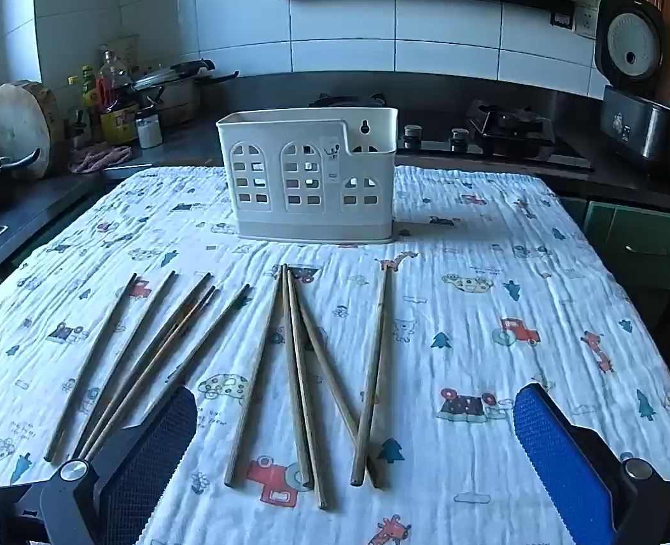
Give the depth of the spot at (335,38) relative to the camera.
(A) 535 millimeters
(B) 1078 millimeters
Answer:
B
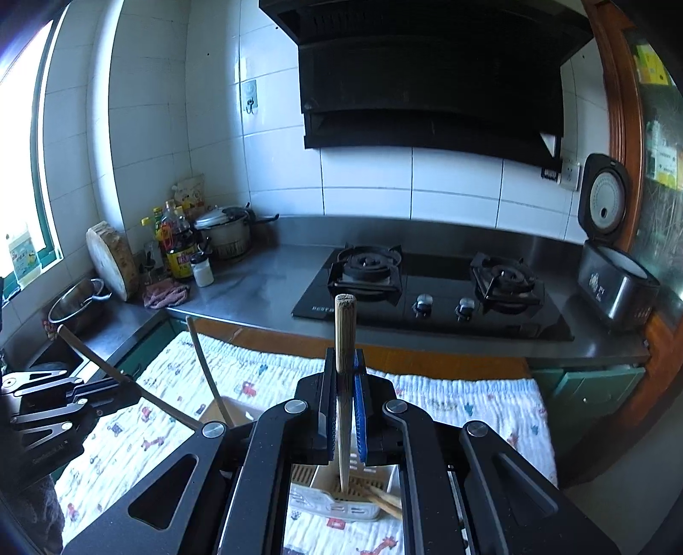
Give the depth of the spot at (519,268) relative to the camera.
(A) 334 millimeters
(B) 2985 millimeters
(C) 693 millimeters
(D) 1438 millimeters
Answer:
C
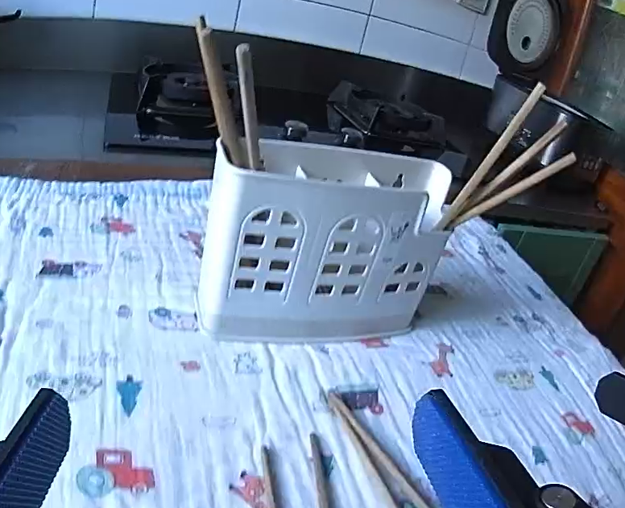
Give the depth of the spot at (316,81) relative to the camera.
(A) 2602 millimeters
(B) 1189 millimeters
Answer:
B
